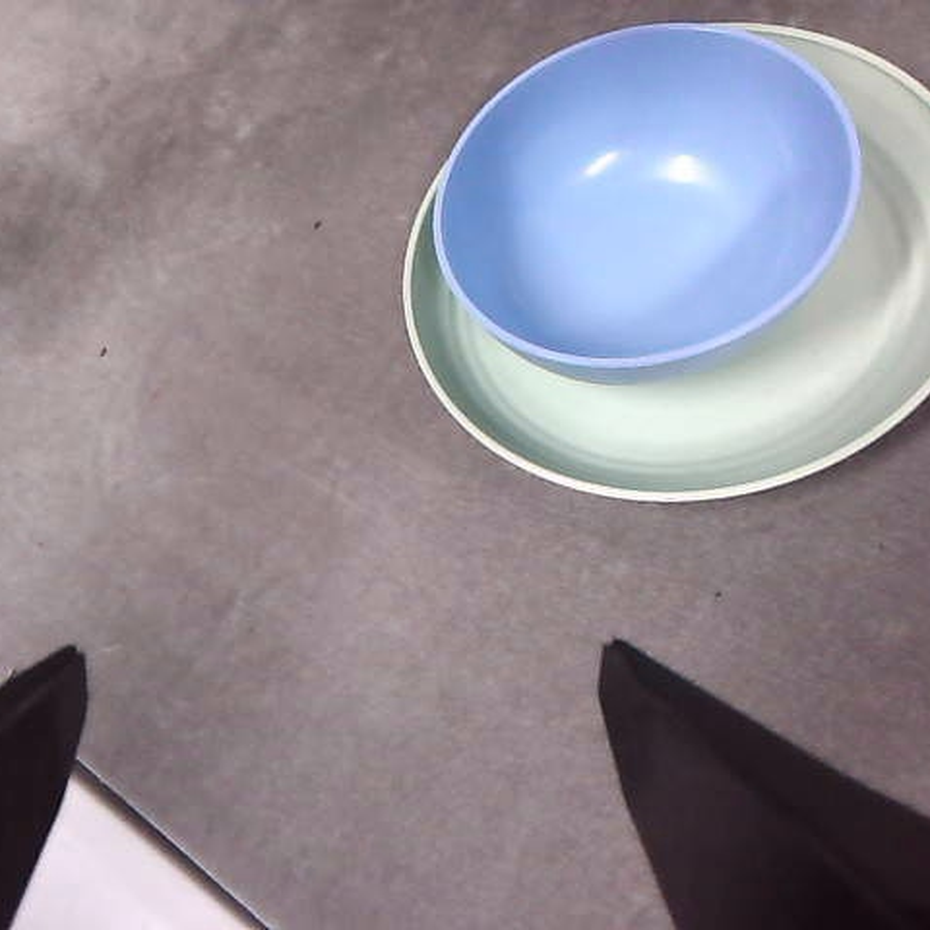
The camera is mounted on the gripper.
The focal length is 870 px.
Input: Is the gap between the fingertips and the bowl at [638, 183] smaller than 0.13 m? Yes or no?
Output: No.
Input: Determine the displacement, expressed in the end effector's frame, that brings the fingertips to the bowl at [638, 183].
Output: Right 0.123 m, up 0.048 m and forward 0.279 m.
